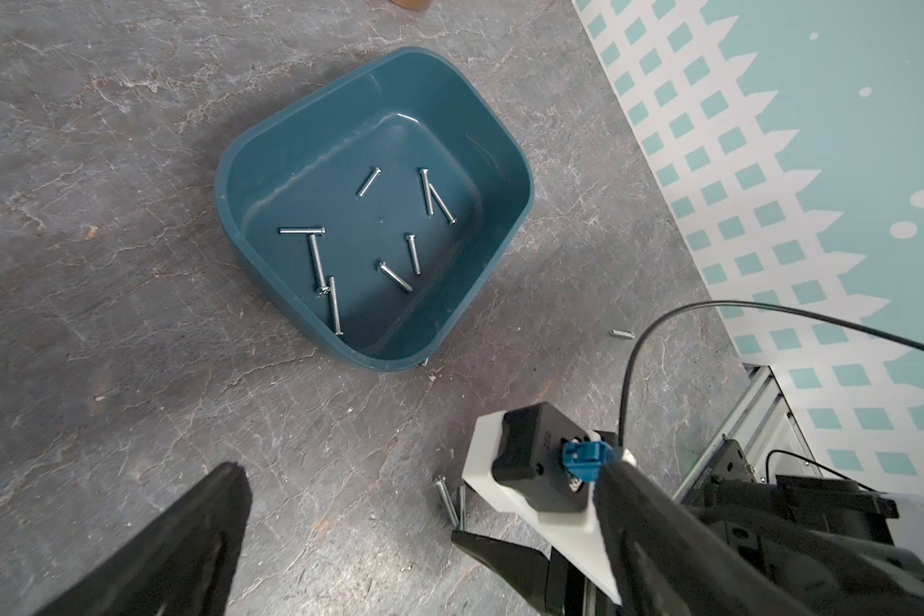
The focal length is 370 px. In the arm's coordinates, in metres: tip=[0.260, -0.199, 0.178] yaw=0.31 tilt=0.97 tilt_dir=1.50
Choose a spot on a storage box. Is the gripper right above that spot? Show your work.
Storage box: pixel (454, 102)
Going straight down, the gripper lands at: (291, 462)
Gap right in the image ≈ 0.098 m
Gap up in the image ≈ 0.280 m
Image right, in the arm's axes = (cos(yaw), sin(yaw)) = (cos(0.31), sin(0.31)) = (0.952, 0.305)
Image up, in the arm's axes = (-sin(yaw), cos(yaw)) = (-0.305, 0.952)
Move = gap right × image right + gap up × image up = 0.098 × (0.952, 0.305) + 0.280 × (-0.305, 0.952) = (0.008, 0.296) m
Target = tip + move = (0.260, -0.199) + (0.008, 0.296) = (0.268, 0.097) m
Length of the move = √(0.008² + 0.296²) = 0.296 m
Lined up (within 0.02 m)? 0.296 ≥ 0.02, so no
